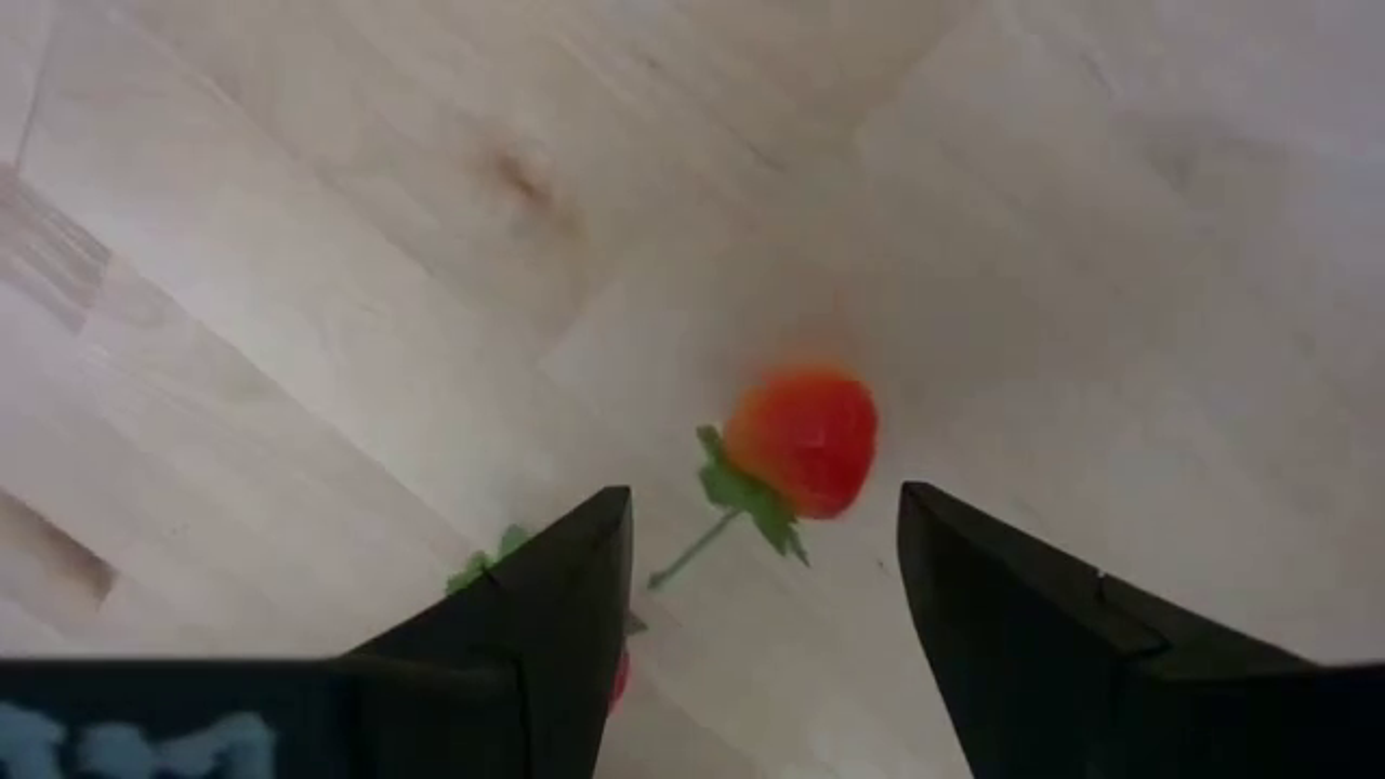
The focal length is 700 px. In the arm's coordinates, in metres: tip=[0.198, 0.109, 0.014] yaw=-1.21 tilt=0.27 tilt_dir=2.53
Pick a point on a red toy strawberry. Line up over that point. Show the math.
Red toy strawberry: pixel (786, 468)
Going straight down, the gripper lands at: (774, 458)
Gap right in the picture ≈ 0.002 m
Gap up in the picture ≈ -0.002 m
Picture right, in the arm's axes = (cos(yaw), sin(yaw)) = (cos(-1.21), sin(-1.21)) = (0.353, -0.936)
Picture up, in the arm's axes = (-sin(yaw), cos(yaw)) = (0.936, 0.353)
Move = gap right × picture right + gap up × picture up = 0.002 × (0.353, -0.936) + (-0.002) × (0.936, 0.353) = (-0.001, -0.003) m
Goal = tip + move = (0.198, 0.109) + (-0.001, -0.003) = (0.197, 0.106) m
Distance to move = √((-0.001)² + (-0.003)²) = 0.003 m
Lined up to begin with (within 0.02 m)? 0.003 < 0.02, so yes
